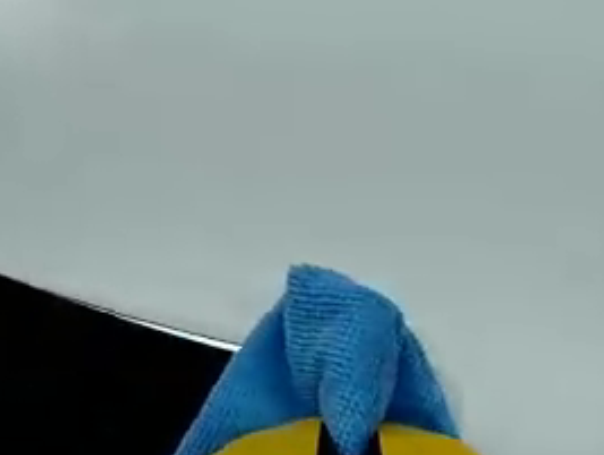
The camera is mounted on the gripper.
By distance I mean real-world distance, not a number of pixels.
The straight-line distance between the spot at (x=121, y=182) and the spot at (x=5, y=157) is 9.0 centimetres.
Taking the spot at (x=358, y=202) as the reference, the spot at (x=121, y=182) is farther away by 2.6 centimetres.
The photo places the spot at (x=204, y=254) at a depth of 17.1 centimetres.
